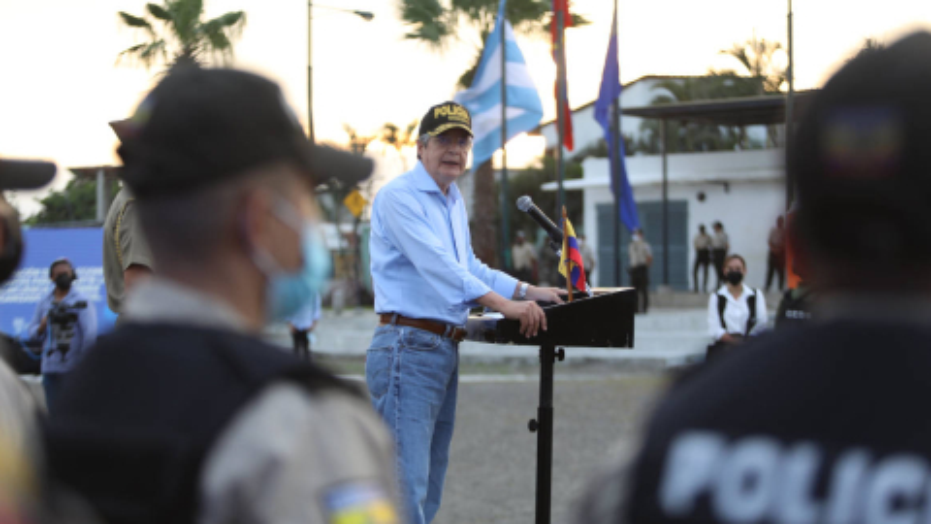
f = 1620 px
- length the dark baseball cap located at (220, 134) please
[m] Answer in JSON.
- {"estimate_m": 0.27}
